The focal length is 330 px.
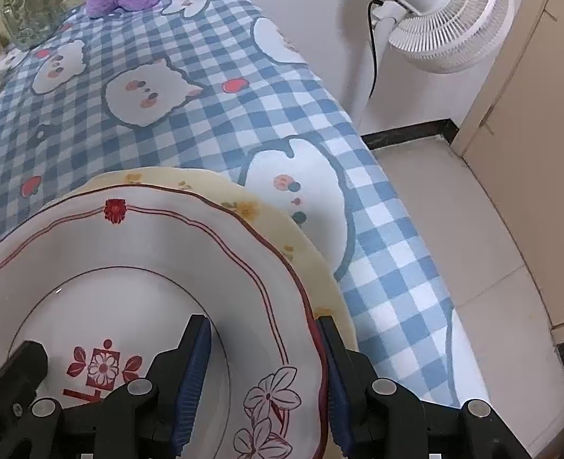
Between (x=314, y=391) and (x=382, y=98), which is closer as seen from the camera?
(x=314, y=391)

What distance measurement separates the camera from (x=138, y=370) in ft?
0.377

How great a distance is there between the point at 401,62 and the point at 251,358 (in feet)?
3.089

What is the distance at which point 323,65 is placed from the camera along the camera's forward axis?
0.735 m

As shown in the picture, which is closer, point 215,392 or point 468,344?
point 215,392

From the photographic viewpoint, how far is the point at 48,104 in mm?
256

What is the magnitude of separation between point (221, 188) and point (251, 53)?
190 mm

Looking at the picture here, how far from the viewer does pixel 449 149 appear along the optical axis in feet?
3.882

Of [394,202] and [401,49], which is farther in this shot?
[401,49]

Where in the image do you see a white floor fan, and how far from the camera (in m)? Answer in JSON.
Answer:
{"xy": [431, 7], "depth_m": 0.416}

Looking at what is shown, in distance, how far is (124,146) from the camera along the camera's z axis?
0.736 ft

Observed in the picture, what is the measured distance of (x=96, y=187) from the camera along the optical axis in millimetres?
145

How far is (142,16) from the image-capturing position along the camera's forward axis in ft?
1.070

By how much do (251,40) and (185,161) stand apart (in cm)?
16.3

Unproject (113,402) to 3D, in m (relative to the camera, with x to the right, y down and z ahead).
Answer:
(-0.041, 0.042, 0.063)

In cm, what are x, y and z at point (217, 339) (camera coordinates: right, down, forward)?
(-2.5, 4.3, 12.0)

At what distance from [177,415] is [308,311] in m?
0.053

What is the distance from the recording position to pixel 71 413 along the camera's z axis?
60 millimetres
